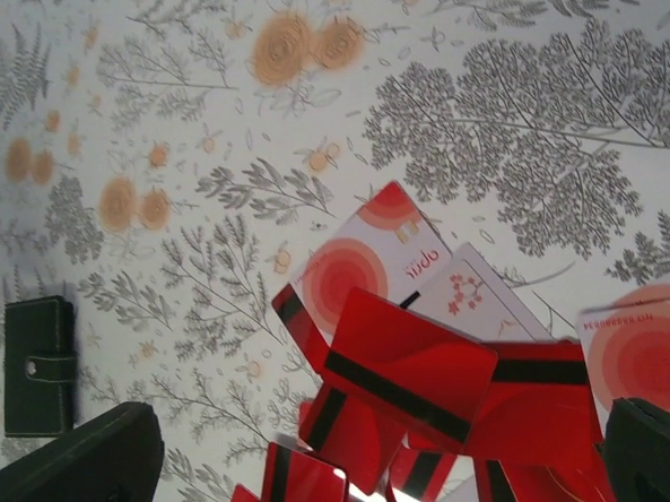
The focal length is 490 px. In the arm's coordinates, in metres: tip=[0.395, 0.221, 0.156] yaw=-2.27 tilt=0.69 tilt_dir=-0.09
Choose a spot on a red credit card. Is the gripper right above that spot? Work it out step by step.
Red credit card: pixel (403, 364)
Going straight down, the gripper lands at: (524, 356)
Offset right in the picture: about -0.060 m
Offset up in the picture: about -0.006 m
Picture right, in the arm's axes = (cos(yaw), sin(yaw)) = (cos(-2.27), sin(-2.27)) = (-0.644, -0.765)
Picture up, in the arm's axes = (-sin(yaw), cos(yaw)) = (0.765, -0.644)
Move = offset right * picture right + offset up * picture up = -0.060 * (-0.644, -0.765) + (-0.006) * (0.765, -0.644) = (0.034, 0.050) m
Target = tip + move = (0.395, 0.221) + (0.034, 0.050) = (0.429, 0.271) m
Length of the move = sqrt(0.034^2 + 0.050^2) = 0.060 m
Lined up (within 0.02 m)? 0.060 >= 0.02, so no
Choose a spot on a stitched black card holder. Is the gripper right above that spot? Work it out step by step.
Stitched black card holder: pixel (41, 319)
Going straight down, the gripper lands at: (524, 356)
Offset right in the picture: about -0.356 m
Offset up in the picture: about 0.014 m
Picture right, in the arm's axes = (cos(yaw), sin(yaw)) = (cos(-2.27), sin(-2.27)) = (-0.644, -0.765)
Picture up, in the arm's axes = (-sin(yaw), cos(yaw)) = (0.765, -0.644)
Move = offset right * picture right + offset up * picture up = -0.356 * (-0.644, -0.765) + 0.014 * (0.765, -0.644) = (0.240, 0.263) m
Target = tip + move = (0.395, 0.221) + (0.240, 0.263) = (0.635, 0.484) m
Length of the move = sqrt(0.240^2 + 0.263^2) = 0.356 m
Lined up (within 0.02 m)? 0.356 >= 0.02, so no
